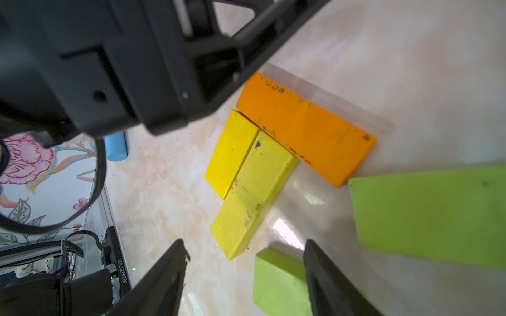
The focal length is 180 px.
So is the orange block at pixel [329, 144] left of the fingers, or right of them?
right
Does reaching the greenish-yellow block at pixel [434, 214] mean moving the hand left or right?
right
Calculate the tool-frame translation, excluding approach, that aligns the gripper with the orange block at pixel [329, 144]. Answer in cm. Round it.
4 cm right, 5 cm up
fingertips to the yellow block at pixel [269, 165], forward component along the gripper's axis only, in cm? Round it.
3 cm
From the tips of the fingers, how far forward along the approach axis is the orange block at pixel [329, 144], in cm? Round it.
2 cm
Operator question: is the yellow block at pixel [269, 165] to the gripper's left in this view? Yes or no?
no
